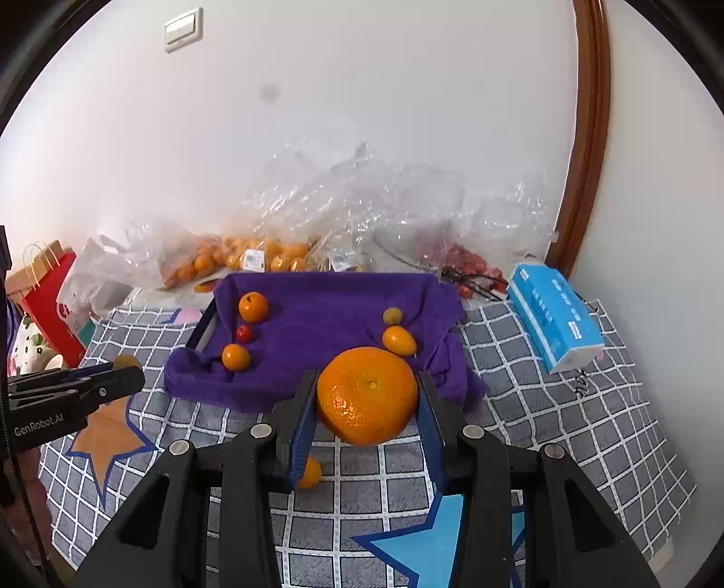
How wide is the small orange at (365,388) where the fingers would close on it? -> 3.8 cm
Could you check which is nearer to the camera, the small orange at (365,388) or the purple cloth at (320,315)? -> the small orange
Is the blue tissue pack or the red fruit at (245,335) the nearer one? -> the blue tissue pack
